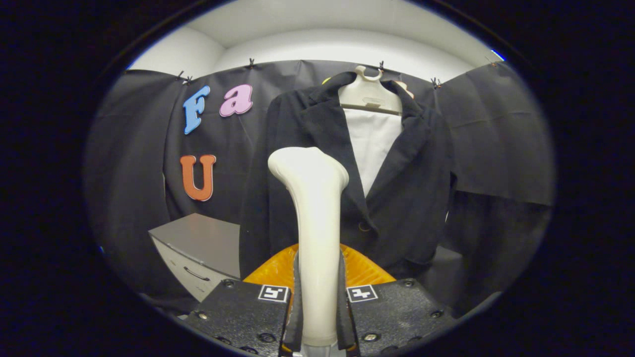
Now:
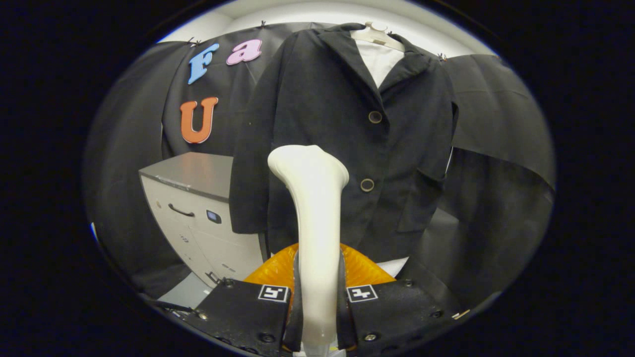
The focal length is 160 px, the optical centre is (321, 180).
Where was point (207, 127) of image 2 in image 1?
[209, 186]
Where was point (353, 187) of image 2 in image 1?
hidden
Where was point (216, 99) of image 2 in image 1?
[214, 157]
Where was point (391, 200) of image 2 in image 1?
hidden
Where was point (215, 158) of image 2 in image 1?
[222, 224]
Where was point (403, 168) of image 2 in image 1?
[392, 261]
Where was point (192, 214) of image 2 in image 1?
[208, 279]
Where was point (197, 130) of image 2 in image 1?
[199, 187]
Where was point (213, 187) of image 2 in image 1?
[224, 266]
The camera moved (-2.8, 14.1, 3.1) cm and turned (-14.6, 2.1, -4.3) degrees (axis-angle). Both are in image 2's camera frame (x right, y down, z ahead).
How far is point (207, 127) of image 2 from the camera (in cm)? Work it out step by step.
Match in image 1: (209, 186)
Lens distortion: too large to triangulate
Estimated depth ≈ 67.1 cm
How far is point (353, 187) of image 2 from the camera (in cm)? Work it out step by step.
Match in image 1: hidden, so can't triangulate
Estimated depth ≈ 25.8 cm
